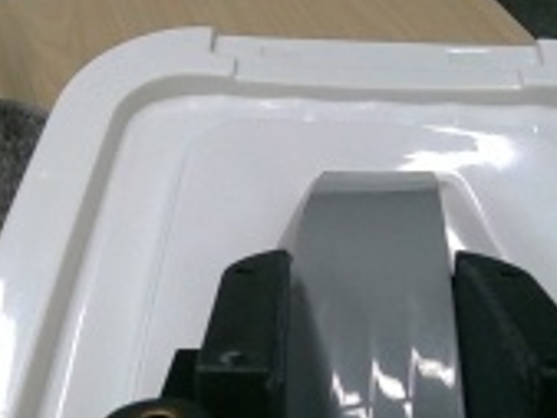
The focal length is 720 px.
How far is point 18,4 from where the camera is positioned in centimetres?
57.7

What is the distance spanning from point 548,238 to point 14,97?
415 millimetres

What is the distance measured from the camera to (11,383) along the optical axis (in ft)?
0.42

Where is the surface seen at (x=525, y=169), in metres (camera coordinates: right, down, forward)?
(0.065, -0.010, 0.187)

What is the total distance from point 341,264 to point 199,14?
50.5cm

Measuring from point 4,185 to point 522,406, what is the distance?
1.251 ft

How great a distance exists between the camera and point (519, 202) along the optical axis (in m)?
0.18

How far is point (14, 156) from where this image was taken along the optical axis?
421 mm

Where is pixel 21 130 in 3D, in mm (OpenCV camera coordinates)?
(-151, -46, 431)

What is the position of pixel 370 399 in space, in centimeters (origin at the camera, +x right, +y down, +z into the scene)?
(1.2, 2.4, 8.9)

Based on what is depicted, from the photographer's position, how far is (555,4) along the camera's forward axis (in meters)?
1.81

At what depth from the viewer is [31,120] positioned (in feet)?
1.42

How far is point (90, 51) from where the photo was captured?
537 millimetres

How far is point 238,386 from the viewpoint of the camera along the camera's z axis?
0.230 ft

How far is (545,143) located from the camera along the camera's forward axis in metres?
0.19

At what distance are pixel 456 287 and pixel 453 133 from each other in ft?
0.35
